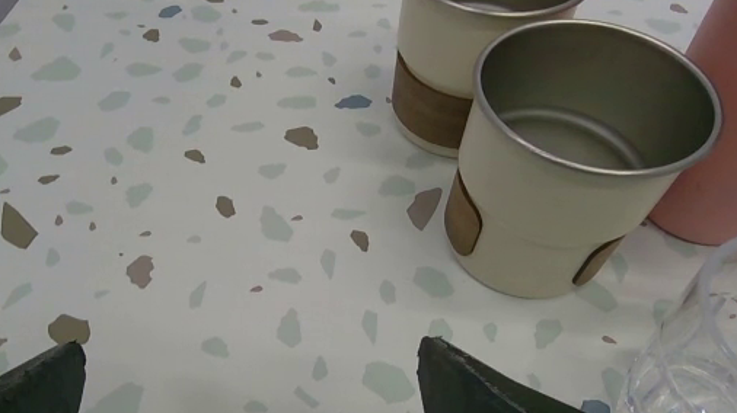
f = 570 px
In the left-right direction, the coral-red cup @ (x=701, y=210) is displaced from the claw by 18.0 centimetres to the right.
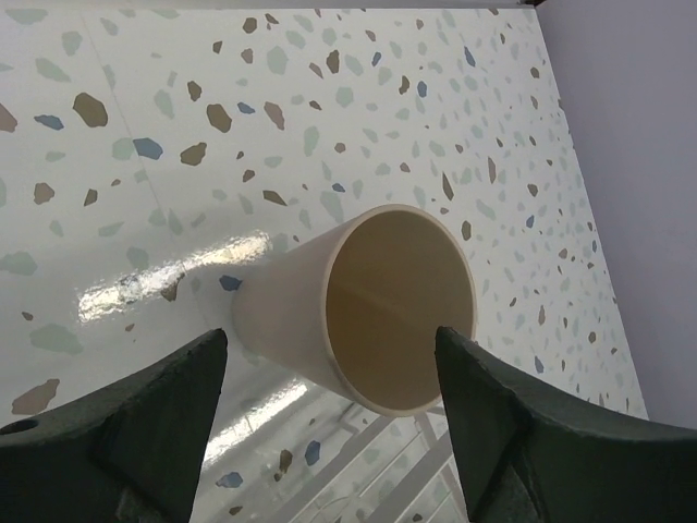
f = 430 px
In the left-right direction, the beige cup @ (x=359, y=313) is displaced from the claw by 1.1 centimetres to the right.
